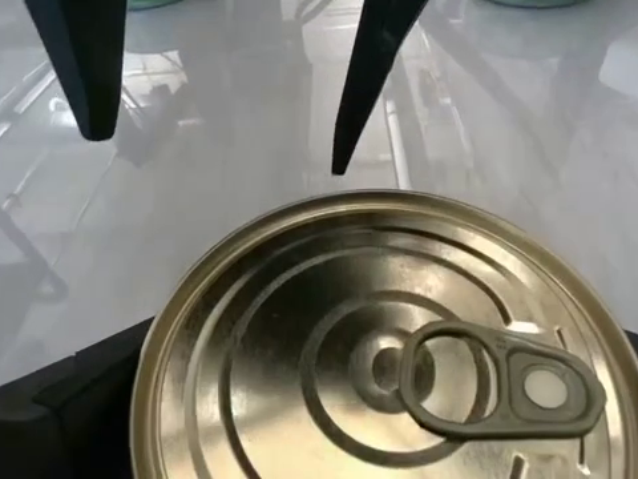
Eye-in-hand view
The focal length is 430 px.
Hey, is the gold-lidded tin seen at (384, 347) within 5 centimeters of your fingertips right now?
yes

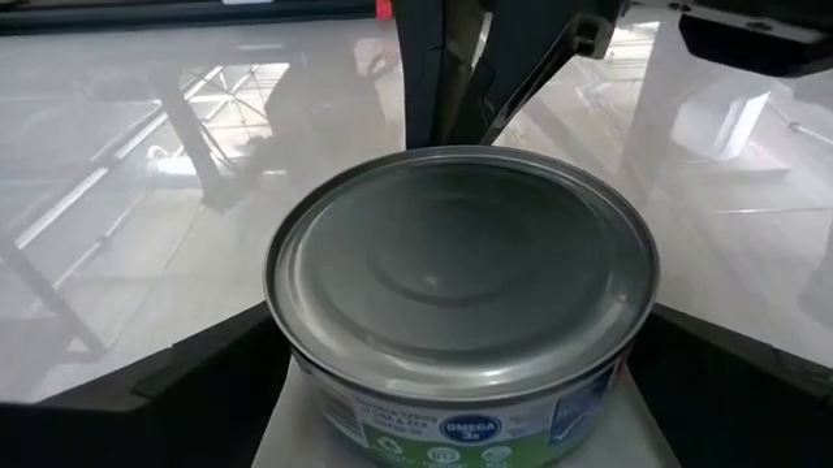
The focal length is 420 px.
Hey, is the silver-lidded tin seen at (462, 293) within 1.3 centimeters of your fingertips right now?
no

